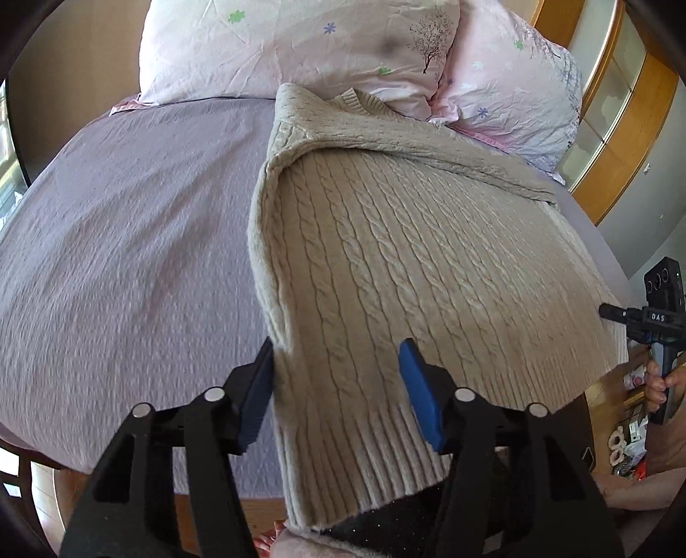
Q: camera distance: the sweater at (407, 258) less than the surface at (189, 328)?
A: no
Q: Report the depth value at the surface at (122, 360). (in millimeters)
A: 98
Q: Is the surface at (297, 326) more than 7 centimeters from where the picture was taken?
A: yes
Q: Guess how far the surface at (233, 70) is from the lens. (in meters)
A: 0.258
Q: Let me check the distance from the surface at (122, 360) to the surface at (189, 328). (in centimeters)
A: 4.5
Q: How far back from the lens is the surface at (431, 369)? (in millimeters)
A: 91
